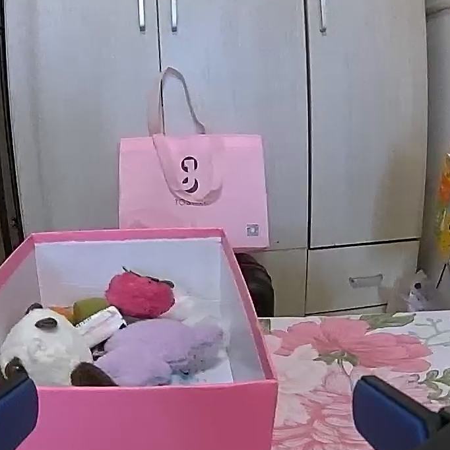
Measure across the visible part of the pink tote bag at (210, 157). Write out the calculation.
Physical span ≈ 30.8 cm
Edges: (119, 157), (262, 157)
Span in the image = 262 - 119 = 143 px
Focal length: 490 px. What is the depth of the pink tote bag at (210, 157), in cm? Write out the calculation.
Distance = focal length * physical span / span in the image = 490 * 30.8 / 143 = 105.5 cm
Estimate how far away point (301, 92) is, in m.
1.100
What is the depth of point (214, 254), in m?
0.507
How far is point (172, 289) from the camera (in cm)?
46.5
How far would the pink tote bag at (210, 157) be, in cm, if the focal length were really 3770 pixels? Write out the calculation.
Distance = focal length * physical span / span in the image = 3770 * 30.8 / 143 = 812.0 cm
